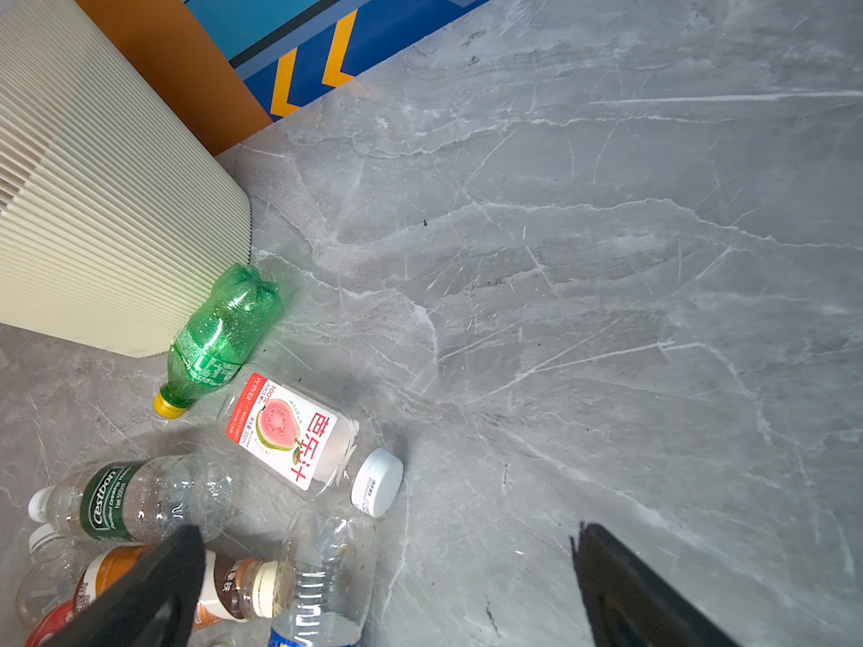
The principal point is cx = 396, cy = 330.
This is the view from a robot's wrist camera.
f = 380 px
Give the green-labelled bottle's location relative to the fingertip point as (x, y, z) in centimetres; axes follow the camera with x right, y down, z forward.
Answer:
-14.3, -5.1, 24.4
